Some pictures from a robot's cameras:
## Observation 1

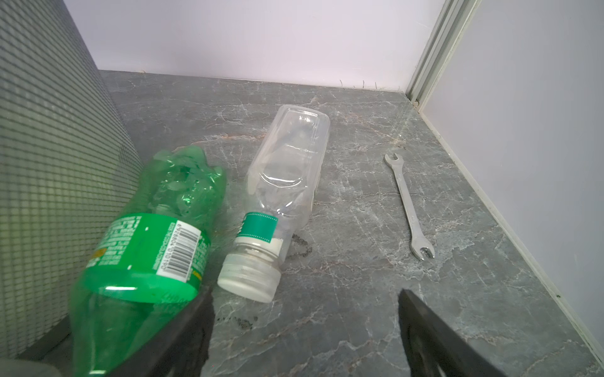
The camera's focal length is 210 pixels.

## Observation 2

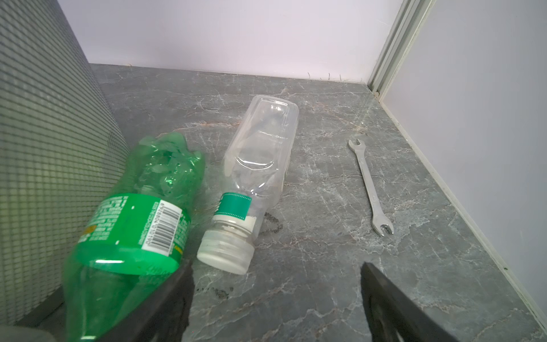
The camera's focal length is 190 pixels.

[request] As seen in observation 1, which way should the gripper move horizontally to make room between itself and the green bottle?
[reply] Right.
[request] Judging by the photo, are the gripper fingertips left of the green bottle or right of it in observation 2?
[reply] Right.
